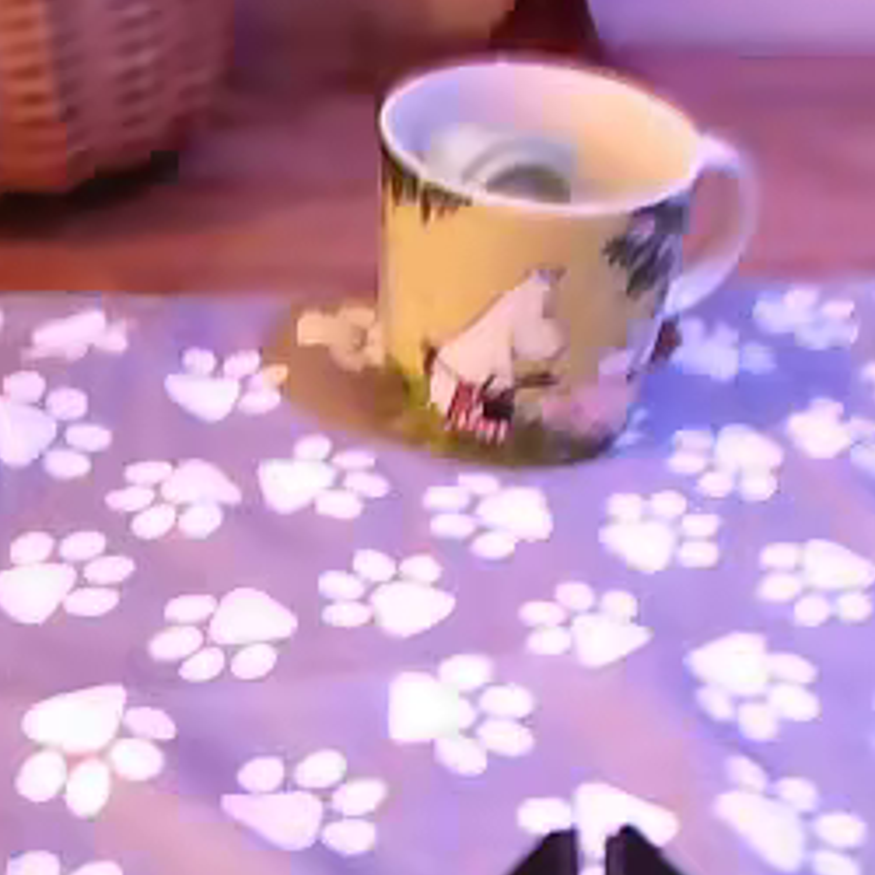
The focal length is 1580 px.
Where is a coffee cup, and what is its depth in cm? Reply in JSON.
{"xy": [526, 267], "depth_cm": 37.5}
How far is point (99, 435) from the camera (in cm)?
40.4
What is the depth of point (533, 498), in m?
0.405
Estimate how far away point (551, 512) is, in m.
0.402
